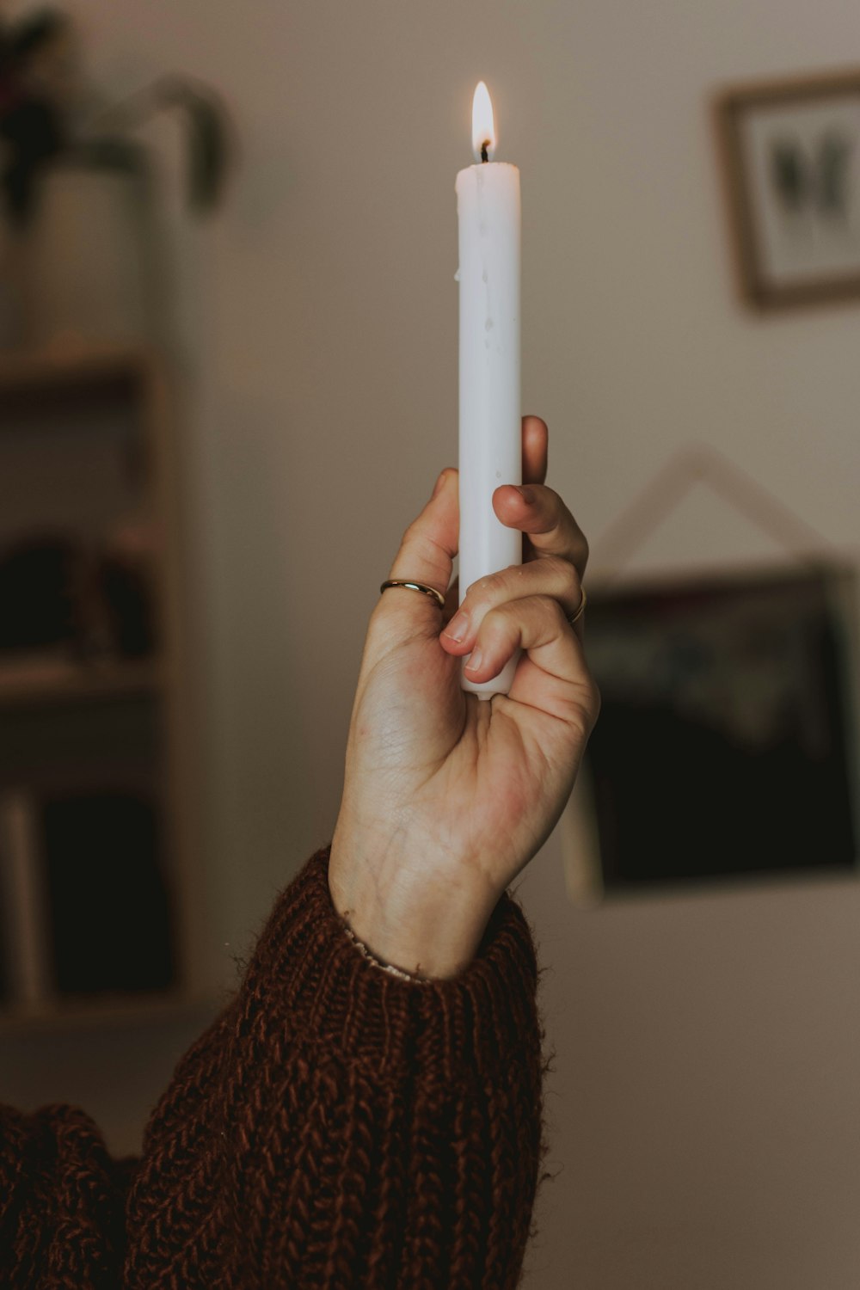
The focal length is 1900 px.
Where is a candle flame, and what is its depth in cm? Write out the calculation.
Location: (482, 124)
Edges: (481, 82), (483, 160)
Size in the image = sqrt((483 - 481)**2 + (160 - 82)**2) = 78 px
Real size ~ 2.6 cm
Distance from the camera = focal length * real size / size in the image = 1900 * 2.6 / 78 = 63.3 cm
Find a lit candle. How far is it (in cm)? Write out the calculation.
Location: (488, 360)
Edges: (482, 82), (488, 696)
Size in the image = sqrt((488 - 482)**2 + (696 - 82)**2) = 614 px
Real size ~ 18.7 cm
Distance from the camera = focal length * real size / size in the image = 1900 * 18.7 / 614 = 57.9 cm
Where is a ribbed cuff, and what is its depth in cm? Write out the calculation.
Location: (389, 1001)
Edges: (254, 955), (535, 1022)
Size in the image = sqrt((535 - 254)**2 + (1022 - 955)**2) = 289 px
Real size ~ 9.9 cm
Distance from the camera = focal length * real size / size in the image = 1900 * 9.9 / 289 = 65.1 cm
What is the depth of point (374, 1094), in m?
0.64
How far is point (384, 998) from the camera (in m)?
0.65
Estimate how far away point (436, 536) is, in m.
0.69
